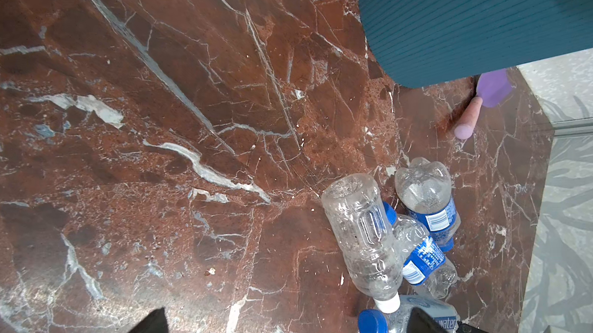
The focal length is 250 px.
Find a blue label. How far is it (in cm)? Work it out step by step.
Location: (427, 257)
Opposite edges: (412, 251), (432, 272)
Size in pixels = sqrt((432 - 412)^2 + (272 - 251)^2) = 29 px
Actual size: about 3.6 cm
Depth = focal length * actual size / size in pixels = 250 * 3.6 / 29 = 31.0 cm
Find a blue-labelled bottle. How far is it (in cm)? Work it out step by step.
Location: (423, 181)
Opposite edges: (410, 163), (455, 232)
Size in pixels = sqrt((455 - 410)^2 + (232 - 163)^2) = 82 px
Actual size: about 10.9 cm
Depth = focal length * actual size / size in pixels = 250 * 10.9 / 82 = 33.2 cm
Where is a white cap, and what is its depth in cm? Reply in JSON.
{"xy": [388, 307], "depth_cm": 29.9}
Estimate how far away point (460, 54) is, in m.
0.27
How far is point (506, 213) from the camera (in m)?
0.54
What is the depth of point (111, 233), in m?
0.20
